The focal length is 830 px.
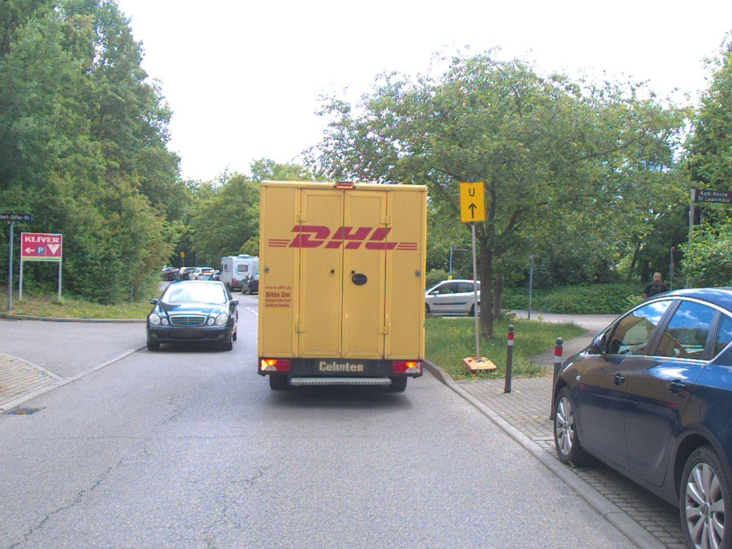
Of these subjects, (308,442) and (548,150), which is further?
(548,150)

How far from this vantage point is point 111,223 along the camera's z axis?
29.0 m

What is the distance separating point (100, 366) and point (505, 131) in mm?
8707

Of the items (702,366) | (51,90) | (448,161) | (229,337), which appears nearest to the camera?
(702,366)

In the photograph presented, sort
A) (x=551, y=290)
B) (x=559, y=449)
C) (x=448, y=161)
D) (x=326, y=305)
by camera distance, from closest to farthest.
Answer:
1. (x=559, y=449)
2. (x=326, y=305)
3. (x=448, y=161)
4. (x=551, y=290)

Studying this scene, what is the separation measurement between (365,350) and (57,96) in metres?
22.5

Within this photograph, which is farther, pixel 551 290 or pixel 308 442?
pixel 551 290

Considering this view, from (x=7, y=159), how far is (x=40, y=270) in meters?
3.60

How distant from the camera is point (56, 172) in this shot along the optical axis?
32369 mm

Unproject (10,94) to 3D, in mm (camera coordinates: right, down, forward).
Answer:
(-10996, -5283, 25869)

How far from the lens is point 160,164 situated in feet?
133

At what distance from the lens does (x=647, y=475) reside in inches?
219

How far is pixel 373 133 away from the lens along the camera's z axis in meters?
18.3

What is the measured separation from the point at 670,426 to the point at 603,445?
1.35m

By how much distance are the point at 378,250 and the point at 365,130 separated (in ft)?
26.8

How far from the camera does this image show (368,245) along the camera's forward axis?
1011 cm

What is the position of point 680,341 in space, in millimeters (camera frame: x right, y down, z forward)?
(2002, 408, 5236)

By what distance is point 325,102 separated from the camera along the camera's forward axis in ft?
63.1

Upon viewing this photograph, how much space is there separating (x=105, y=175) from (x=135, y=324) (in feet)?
29.5

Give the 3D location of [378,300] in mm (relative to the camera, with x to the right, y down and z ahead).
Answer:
(151, 307, 10147)

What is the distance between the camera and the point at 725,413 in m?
4.27

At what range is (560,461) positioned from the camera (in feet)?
22.9

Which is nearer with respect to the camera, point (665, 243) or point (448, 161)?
point (448, 161)
